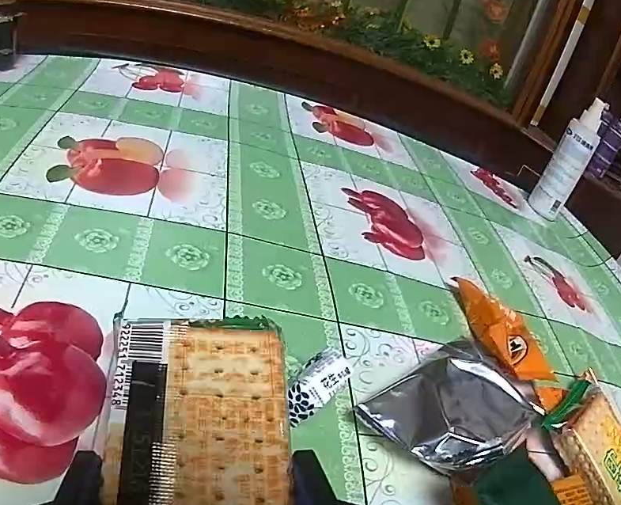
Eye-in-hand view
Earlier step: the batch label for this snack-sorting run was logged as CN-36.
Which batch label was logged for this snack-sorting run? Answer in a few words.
CN-36
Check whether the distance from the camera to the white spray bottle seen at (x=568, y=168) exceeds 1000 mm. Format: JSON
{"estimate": false}
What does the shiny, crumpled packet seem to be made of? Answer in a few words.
Silver foil or metallized plastic
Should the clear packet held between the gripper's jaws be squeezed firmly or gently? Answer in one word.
Gently
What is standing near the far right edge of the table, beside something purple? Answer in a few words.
A white pump bottle
